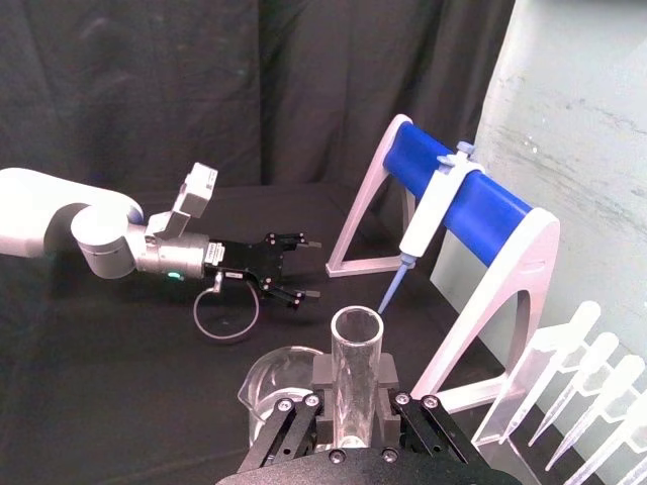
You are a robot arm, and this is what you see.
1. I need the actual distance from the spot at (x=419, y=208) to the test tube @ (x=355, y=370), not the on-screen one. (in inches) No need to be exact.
14 inches
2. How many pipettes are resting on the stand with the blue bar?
Just one
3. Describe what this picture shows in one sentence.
A gripper holds a clear tube over a dark surface, with a glass beaker, a pipette on a blue and pale stand, a rack of plastic droppers and a second robot arm nearby.
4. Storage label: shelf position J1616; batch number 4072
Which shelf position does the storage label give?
The shelf position is J1616.
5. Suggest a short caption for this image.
Robot grippers at a lab bench
